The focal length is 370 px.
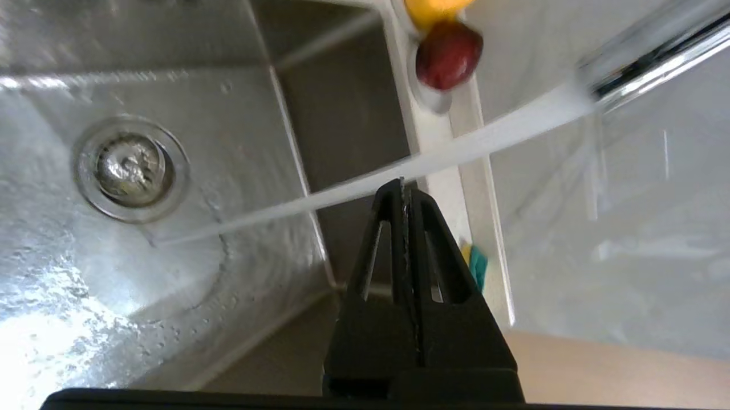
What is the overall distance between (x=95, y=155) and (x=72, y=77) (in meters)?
0.084

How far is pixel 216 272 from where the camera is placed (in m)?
0.513

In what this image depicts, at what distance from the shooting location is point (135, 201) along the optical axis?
1.446 ft

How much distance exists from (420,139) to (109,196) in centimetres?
38.9

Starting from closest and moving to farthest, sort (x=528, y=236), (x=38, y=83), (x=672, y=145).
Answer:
1. (x=38, y=83)
2. (x=672, y=145)
3. (x=528, y=236)

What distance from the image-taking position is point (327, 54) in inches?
21.58

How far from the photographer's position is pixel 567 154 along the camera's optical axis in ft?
1.717

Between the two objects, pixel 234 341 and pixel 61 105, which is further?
pixel 234 341

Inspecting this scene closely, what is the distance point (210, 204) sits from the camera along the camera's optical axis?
51.3 centimetres

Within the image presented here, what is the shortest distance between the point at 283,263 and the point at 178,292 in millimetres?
170

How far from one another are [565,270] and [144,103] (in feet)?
2.061

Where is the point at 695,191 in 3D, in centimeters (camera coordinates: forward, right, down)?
(44.9, 40.1, -2.3)

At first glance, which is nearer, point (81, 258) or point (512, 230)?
point (81, 258)

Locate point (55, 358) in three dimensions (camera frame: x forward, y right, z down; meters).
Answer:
(0.372, -0.313, 0.150)

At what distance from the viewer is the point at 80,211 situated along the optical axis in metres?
0.397

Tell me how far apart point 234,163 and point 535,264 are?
1.614ft

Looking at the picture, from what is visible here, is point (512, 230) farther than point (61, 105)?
Yes

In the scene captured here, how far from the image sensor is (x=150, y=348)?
0.441m

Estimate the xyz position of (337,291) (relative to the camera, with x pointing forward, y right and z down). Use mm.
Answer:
(654, -50, 143)

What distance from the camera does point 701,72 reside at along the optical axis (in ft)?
1.384

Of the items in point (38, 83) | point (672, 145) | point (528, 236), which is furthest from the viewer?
point (528, 236)

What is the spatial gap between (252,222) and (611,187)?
1.682 ft

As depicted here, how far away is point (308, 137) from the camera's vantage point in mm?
612
